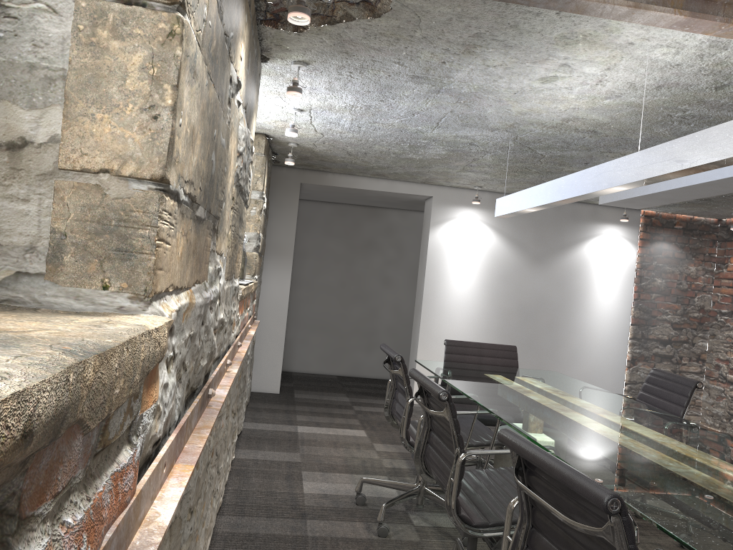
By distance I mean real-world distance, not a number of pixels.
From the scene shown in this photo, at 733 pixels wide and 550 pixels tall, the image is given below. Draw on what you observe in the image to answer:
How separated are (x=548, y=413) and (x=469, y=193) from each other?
3.99 metres

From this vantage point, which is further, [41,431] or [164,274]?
[164,274]

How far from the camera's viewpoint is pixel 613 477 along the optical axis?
5.53ft

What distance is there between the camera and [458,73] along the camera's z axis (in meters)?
2.92

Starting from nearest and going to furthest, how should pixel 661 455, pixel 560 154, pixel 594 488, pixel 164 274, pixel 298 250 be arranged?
pixel 164 274 → pixel 594 488 → pixel 661 455 → pixel 560 154 → pixel 298 250

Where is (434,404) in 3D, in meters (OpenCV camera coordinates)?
(0.25, 0.48, 2.34)

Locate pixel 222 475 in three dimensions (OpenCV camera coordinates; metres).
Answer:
(-0.66, 0.92, 2.91)

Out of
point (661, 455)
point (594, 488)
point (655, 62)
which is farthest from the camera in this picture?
point (655, 62)

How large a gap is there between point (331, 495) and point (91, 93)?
2825 mm

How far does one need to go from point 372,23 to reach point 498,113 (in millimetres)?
1280

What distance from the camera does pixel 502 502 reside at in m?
2.22

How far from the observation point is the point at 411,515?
3.21 meters

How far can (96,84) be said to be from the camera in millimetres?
977

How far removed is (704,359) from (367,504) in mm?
3496

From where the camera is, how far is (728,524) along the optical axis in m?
1.40

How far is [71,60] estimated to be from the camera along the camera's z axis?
3.19ft

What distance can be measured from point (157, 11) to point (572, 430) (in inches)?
74.7

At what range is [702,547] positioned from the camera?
125cm

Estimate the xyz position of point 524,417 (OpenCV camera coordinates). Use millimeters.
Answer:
(594, 535, 2391)

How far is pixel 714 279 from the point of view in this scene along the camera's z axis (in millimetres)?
5290

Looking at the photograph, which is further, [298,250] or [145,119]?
[298,250]

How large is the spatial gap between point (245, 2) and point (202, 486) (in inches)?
61.6

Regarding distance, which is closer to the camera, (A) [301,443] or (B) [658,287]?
(A) [301,443]
